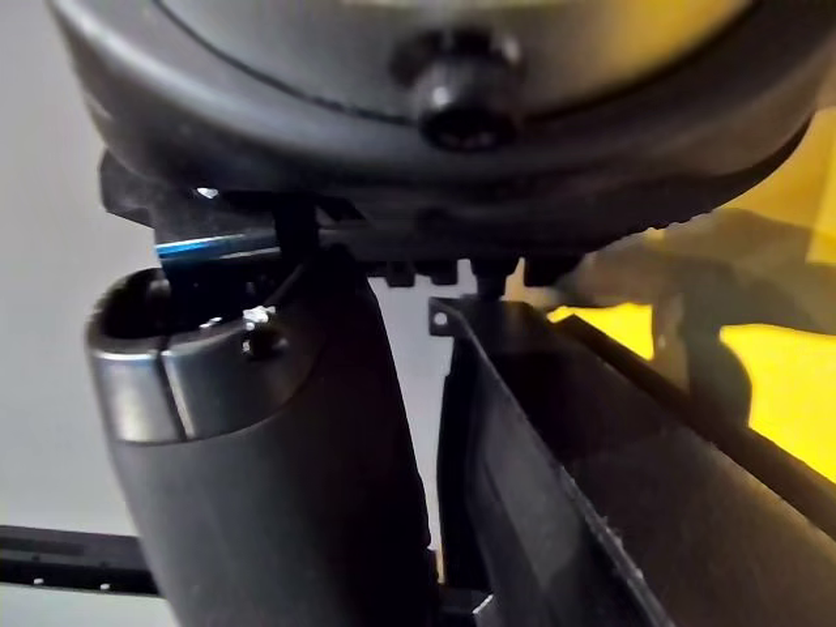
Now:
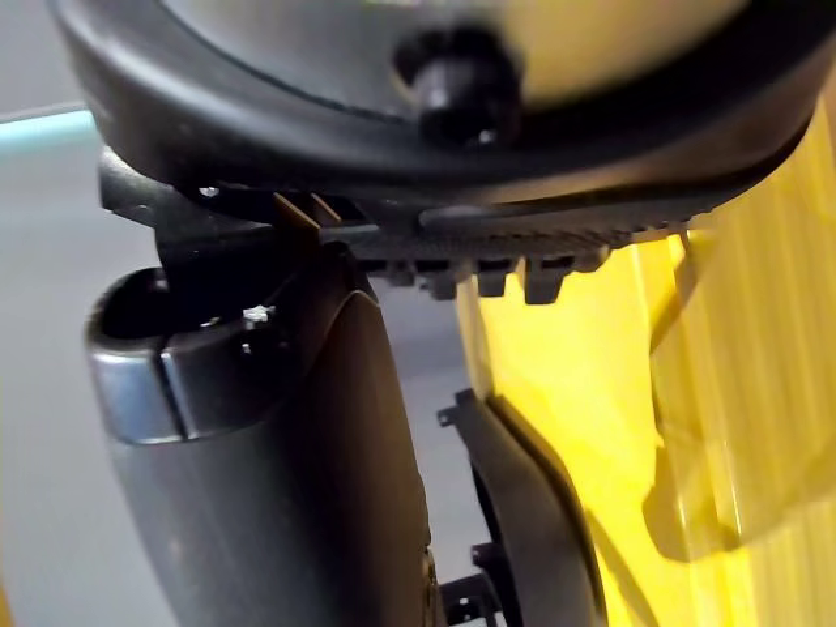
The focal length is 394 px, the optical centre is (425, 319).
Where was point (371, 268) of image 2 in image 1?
on the gripper
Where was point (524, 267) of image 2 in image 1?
on the gripper
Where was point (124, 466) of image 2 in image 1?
on the gripper
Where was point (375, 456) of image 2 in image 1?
on the gripper
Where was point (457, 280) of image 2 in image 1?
on the gripper
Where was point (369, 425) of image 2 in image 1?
on the gripper
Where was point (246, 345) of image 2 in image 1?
on the gripper
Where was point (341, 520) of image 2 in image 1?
on the gripper
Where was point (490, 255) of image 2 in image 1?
on the gripper
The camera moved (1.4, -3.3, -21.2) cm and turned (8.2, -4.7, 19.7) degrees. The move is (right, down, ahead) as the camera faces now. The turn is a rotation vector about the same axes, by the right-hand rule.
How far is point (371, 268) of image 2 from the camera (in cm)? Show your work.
Same point in image 1: it moves with the camera, so can't triangulate
Depth by eye ≈ 8.3 cm
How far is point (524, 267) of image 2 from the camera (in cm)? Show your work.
Same point in image 1: it moves with the camera, so can't triangulate
Depth by eye ≈ 9.0 cm
